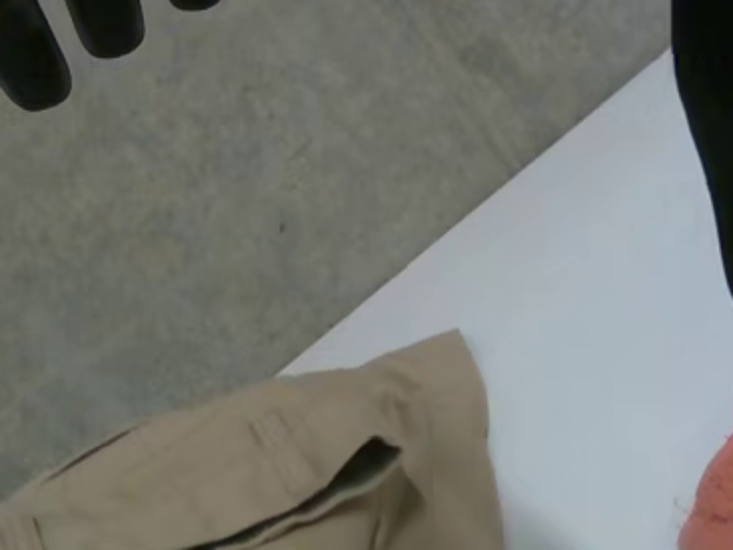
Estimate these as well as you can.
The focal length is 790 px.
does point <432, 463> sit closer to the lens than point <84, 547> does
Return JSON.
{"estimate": false}
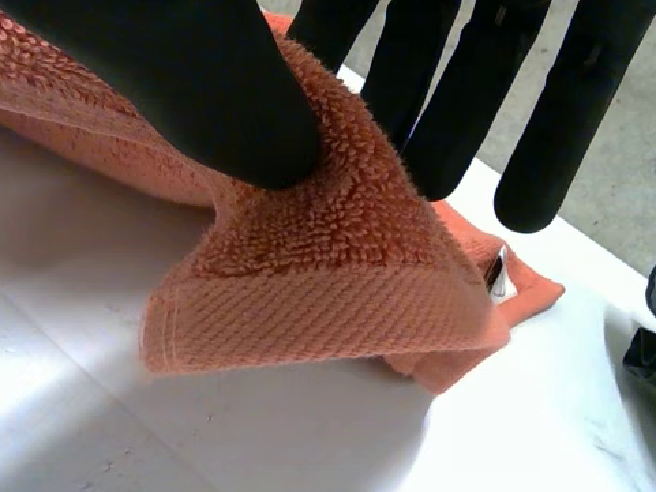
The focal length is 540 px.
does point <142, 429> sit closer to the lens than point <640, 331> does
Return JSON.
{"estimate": true}
